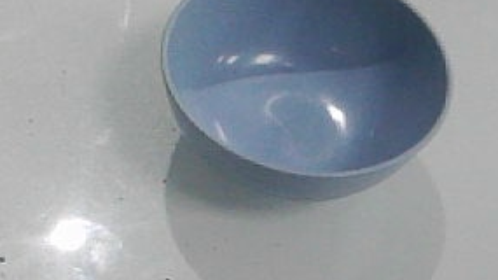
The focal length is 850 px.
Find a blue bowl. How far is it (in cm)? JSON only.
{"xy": [306, 77], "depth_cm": 46.0}
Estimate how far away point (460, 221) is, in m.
0.42
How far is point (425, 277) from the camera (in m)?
0.40
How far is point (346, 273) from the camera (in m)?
0.40
